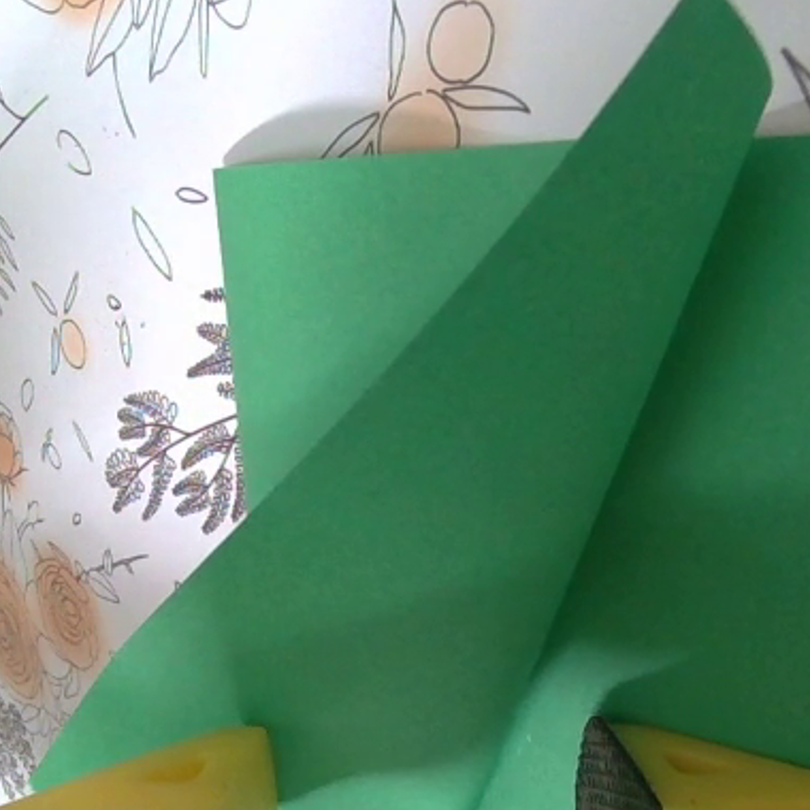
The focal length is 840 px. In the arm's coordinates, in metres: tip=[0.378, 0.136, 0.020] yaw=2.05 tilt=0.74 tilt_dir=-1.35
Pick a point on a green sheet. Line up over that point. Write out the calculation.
Green sheet: at (523, 527)
Where the gripper would land: (449, 752)
Gap right in the image ≈ 0.009 m
Gap up in the image ≈ 0.029 m
Image right, in the arm's axes = (cos(yaw), sin(yaw)) = (cos(2.05), sin(2.05)) = (-0.461, 0.887)
Image up, in the arm's axes = (-sin(yaw), cos(yaw)) = (-0.887, -0.461)
Move = gap right * image right + gap up * image up = 0.009 * (-0.461, 0.887) + 0.029 * (-0.887, -0.461) = (-0.030, -0.005) m
Target = tip + move = (0.378, 0.136) + (-0.030, -0.005) = (0.348, 0.131) m
Distance to move = sqrt((-0.030)^2 + (-0.005)^2) = 0.030 m
Lined up to begin with (within 0.02 m)? 0.030 >= 0.02, so no
